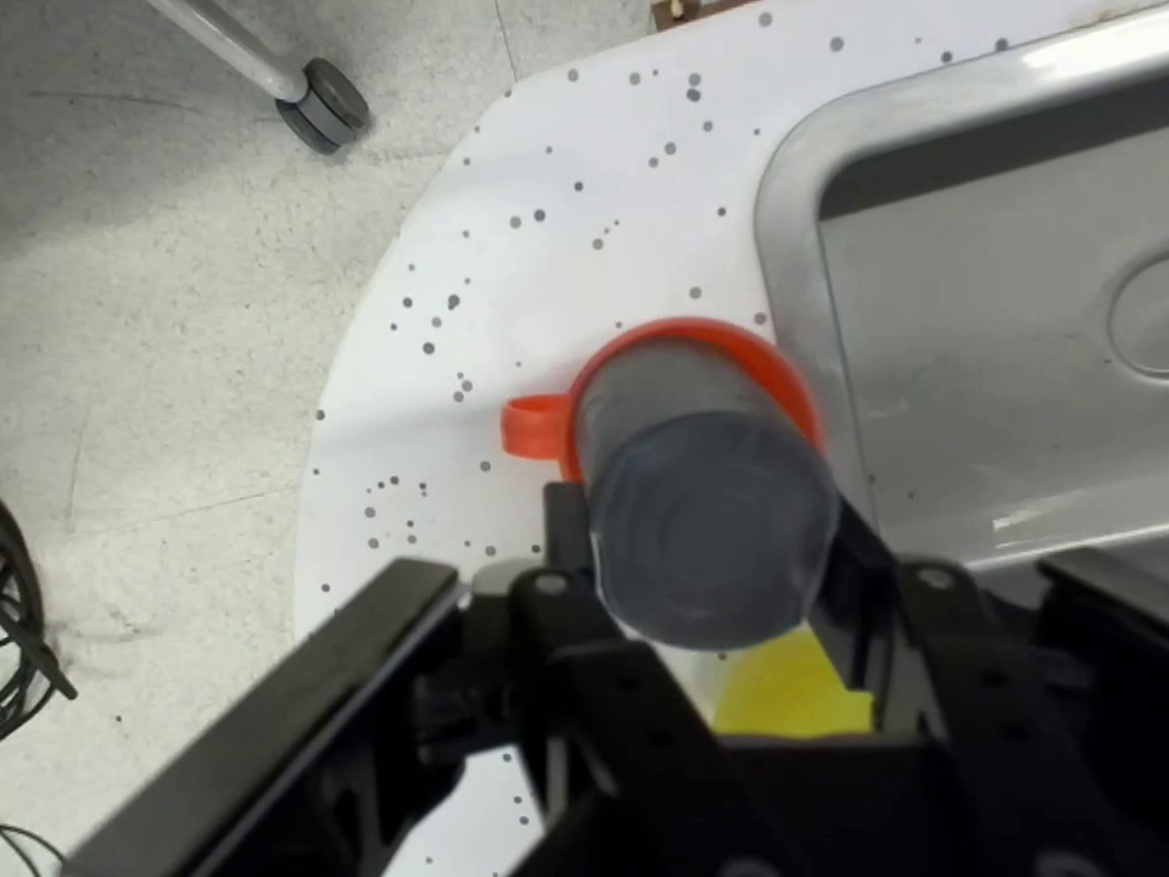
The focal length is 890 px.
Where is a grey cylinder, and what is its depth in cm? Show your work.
Location: (714, 503)
Edge pixels: (590, 511), (828, 471)
Size in pixels = sqrt((828 - 590)**2 + (511 - 471)**2) = 241 px
Real size ~ 4.0 cm
Distance from the camera = focal length * real size / size in pixels = 890 * 4.0 / 241 = 14.8 cm
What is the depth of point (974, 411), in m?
0.289
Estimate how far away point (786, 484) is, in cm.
14.8
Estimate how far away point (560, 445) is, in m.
0.213
